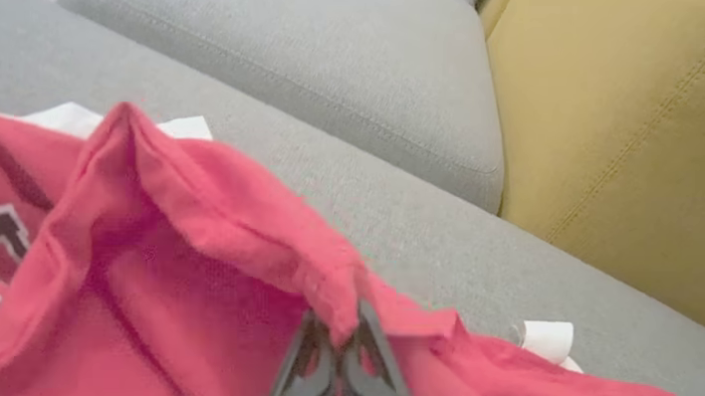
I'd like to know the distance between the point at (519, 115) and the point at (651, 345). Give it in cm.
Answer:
47.0 centimeters
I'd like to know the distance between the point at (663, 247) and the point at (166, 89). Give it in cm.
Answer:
46.5 centimeters
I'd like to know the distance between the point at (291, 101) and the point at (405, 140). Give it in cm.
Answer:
12.9 centimeters
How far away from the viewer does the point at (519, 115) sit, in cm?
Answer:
73.3 centimeters
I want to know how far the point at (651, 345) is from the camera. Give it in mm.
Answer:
314 millimeters
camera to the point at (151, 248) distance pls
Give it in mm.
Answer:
129 millimeters
